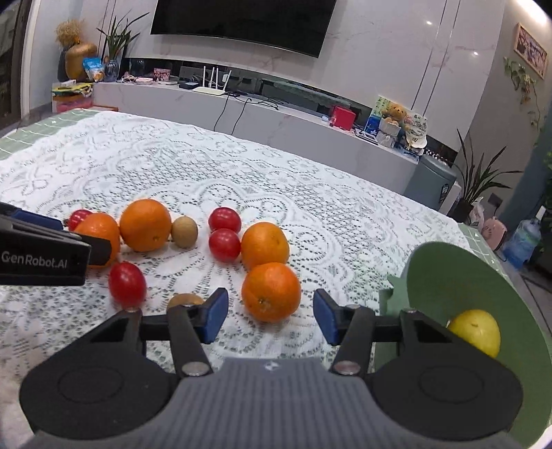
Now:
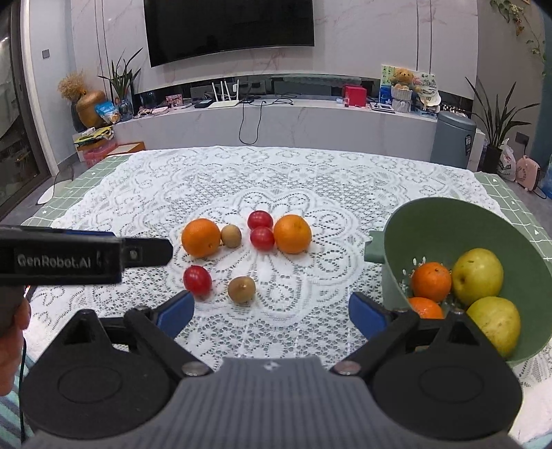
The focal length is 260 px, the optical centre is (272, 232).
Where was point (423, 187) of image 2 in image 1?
[410, 226]
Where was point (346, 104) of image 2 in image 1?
[331, 124]
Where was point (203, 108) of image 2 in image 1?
[186, 90]
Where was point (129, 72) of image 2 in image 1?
[128, 33]
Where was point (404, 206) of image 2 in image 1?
[419, 248]
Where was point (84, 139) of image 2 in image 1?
[62, 89]
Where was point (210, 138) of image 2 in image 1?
[185, 122]
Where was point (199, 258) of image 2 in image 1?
[138, 251]
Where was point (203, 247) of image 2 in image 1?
[145, 239]
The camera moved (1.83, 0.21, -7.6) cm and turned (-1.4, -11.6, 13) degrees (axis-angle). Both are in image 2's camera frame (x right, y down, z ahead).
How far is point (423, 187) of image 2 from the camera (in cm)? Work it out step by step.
In image 1: (410, 226)
Lens distortion: too large to triangulate
Estimated depth ≈ 41.5 cm
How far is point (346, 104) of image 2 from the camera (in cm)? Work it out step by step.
In image 1: (331, 124)
Lens distortion: too large to triangulate
Estimated depth ≈ 139.5 cm
